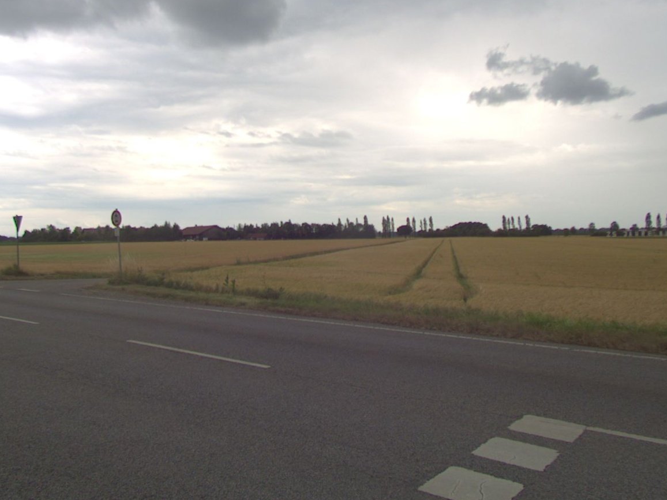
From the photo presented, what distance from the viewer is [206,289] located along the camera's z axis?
66.1 ft

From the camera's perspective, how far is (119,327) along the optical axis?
10.1 m

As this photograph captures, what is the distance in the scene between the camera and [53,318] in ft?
37.8

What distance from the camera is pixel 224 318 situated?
11726 millimetres

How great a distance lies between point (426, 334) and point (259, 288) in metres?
10.00

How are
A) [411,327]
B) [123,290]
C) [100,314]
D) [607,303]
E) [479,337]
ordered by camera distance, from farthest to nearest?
1. [123,290]
2. [607,303]
3. [100,314]
4. [411,327]
5. [479,337]

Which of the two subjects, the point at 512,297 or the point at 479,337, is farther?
the point at 512,297

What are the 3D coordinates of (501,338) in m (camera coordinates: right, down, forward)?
(2.66, 1.37, 9.58)

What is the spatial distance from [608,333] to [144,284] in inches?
638

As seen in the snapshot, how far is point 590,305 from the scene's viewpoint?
14.6 metres

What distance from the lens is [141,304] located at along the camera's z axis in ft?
47.8

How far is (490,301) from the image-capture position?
16.1 metres

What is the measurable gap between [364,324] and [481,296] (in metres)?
7.73

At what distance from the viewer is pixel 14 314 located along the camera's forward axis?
12224 millimetres

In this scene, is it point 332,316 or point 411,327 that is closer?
point 411,327

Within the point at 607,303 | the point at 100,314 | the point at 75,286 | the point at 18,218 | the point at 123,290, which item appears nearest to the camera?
the point at 100,314

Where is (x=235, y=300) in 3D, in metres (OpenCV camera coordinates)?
(-2.66, 1.32, 15.37)

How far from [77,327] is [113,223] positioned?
36.2 feet

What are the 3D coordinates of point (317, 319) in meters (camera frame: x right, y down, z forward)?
(-0.36, 1.40, 11.97)

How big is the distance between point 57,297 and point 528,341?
44.3 ft

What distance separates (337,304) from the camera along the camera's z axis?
45.6 feet

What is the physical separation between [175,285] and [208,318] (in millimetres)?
9339

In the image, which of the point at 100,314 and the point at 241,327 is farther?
the point at 100,314
